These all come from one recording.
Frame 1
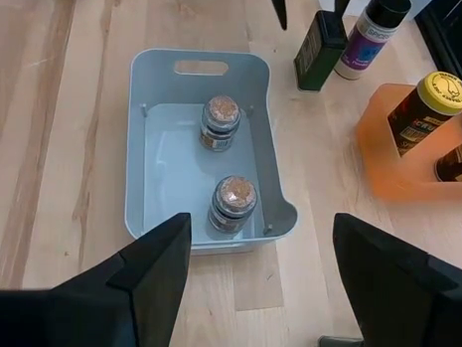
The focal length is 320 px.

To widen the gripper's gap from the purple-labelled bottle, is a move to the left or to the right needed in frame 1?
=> Left
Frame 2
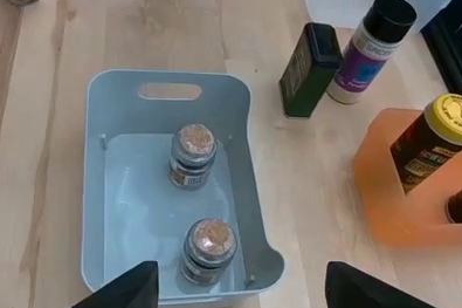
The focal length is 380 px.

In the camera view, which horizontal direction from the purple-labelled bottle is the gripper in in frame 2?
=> Left
